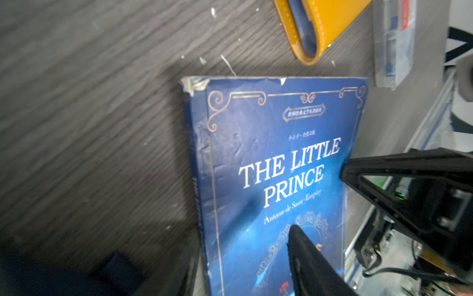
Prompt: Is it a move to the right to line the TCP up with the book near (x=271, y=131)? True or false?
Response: true

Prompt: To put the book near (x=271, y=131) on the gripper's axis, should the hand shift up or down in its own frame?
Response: up

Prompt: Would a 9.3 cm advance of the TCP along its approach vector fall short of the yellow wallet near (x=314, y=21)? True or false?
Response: false

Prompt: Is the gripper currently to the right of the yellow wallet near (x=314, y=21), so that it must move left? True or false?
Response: false

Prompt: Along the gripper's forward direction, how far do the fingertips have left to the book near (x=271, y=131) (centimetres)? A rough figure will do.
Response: about 2 cm

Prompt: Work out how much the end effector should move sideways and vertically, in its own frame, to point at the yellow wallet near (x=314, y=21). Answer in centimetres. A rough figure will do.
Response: right 4 cm and up 10 cm

